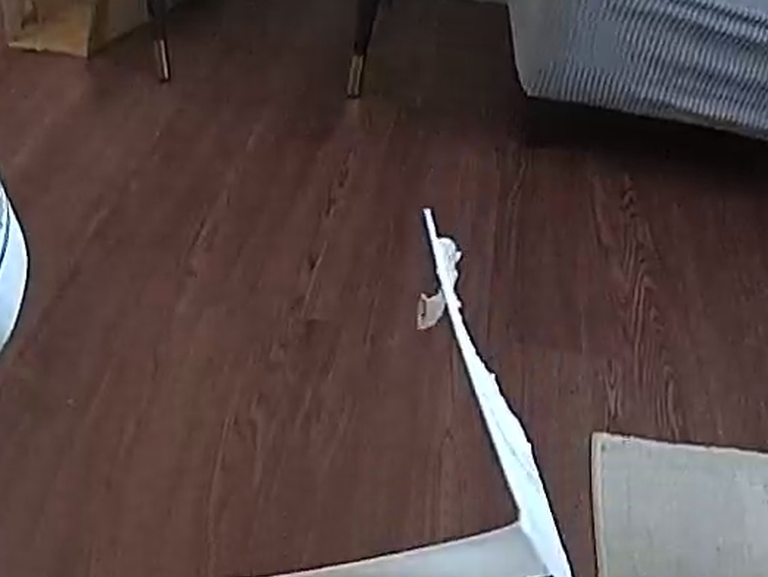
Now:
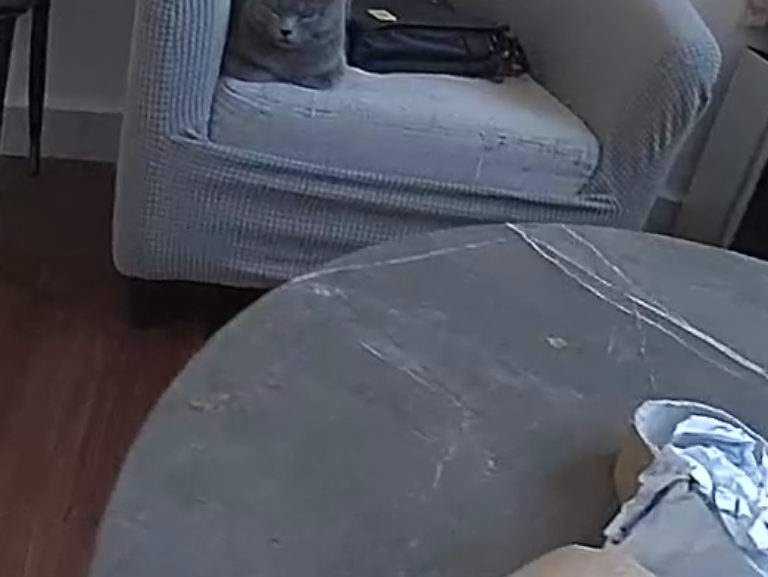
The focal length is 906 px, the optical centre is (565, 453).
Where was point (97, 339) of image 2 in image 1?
[491, 155]
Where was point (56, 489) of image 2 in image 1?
[475, 289]
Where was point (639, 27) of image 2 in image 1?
out of view
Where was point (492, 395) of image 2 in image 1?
out of view
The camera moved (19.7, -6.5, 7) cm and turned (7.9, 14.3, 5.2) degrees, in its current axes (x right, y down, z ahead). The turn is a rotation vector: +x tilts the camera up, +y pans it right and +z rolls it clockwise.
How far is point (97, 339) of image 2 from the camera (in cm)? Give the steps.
In image 1: (491, 155)
Lens distortion: too large to triangulate
Depth by eye ≈ 106.5 cm
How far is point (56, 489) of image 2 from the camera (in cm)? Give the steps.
In image 1: (475, 289)
Lens distortion: too large to triangulate
Depth by eye ≈ 85.3 cm
